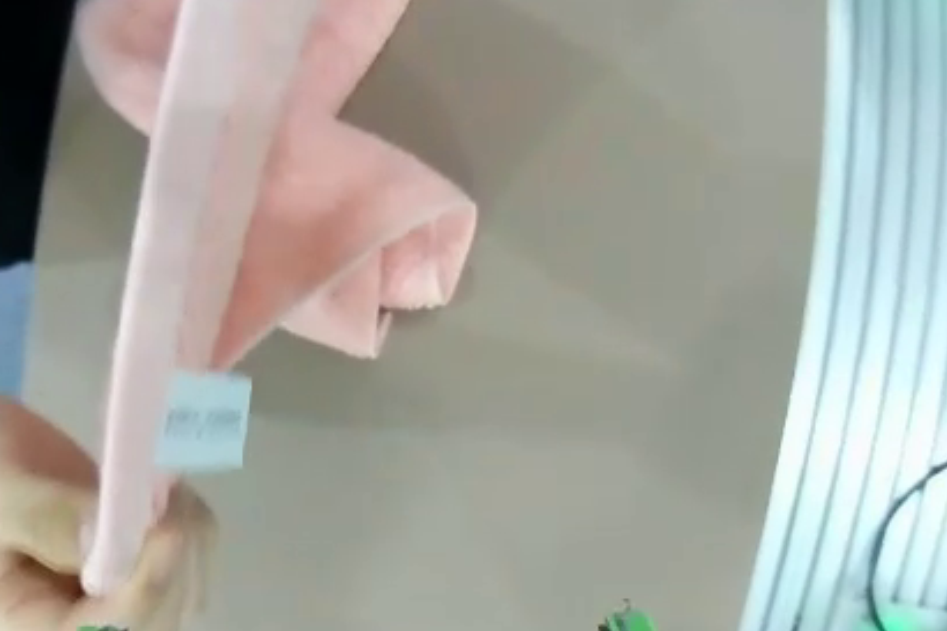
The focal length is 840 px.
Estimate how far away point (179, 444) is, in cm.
21.1
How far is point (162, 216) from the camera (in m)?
0.190
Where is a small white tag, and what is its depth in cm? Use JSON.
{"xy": [204, 417], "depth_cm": 21.7}
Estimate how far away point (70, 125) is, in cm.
64.4
